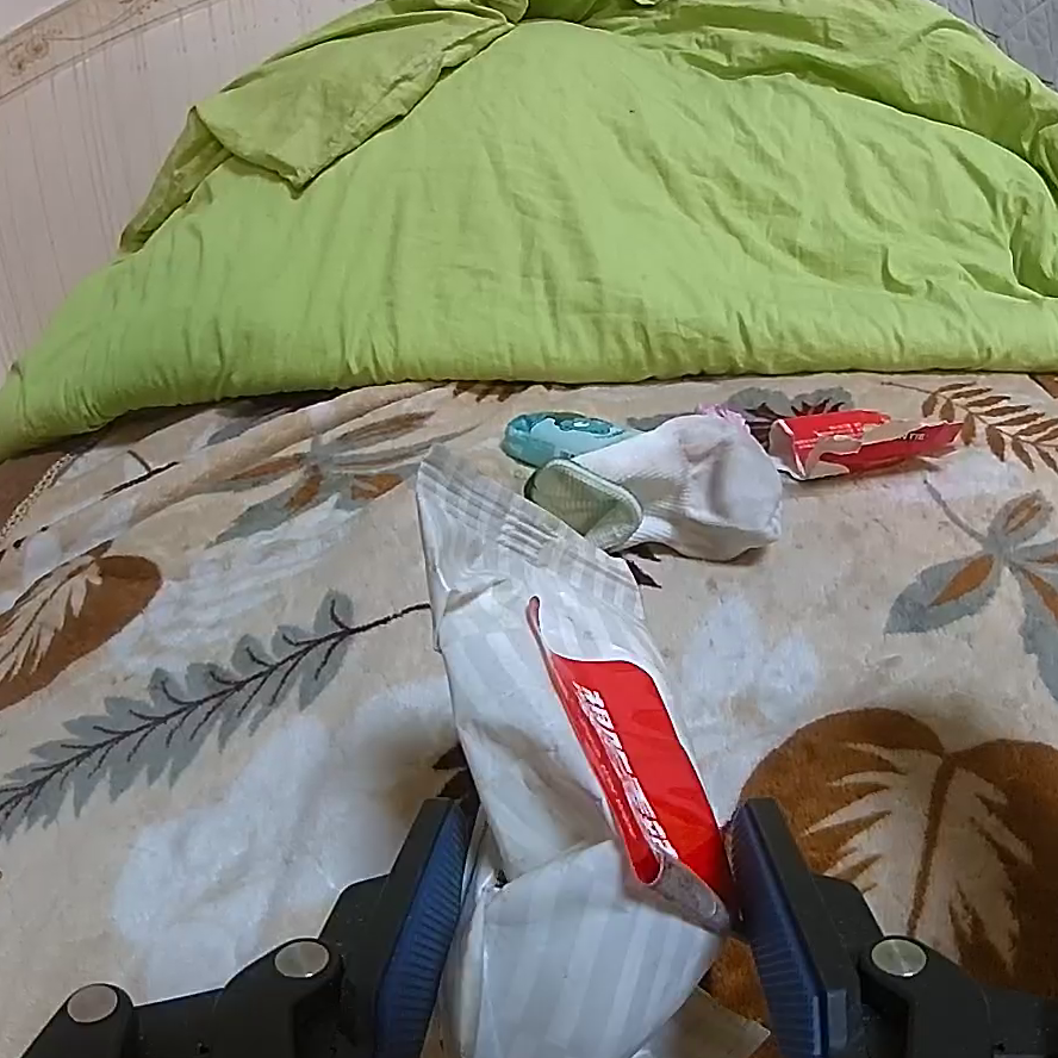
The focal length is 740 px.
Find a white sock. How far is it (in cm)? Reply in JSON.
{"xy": [702, 491], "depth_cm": 28.9}
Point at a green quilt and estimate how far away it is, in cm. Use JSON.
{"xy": [607, 217], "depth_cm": 48.4}
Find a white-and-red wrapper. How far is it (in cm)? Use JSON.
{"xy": [571, 741], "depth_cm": 10.4}
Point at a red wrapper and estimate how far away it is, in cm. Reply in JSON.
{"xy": [857, 440], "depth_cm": 32.3}
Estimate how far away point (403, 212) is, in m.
0.469
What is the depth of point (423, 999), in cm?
8.3
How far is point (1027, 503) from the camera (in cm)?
33.1
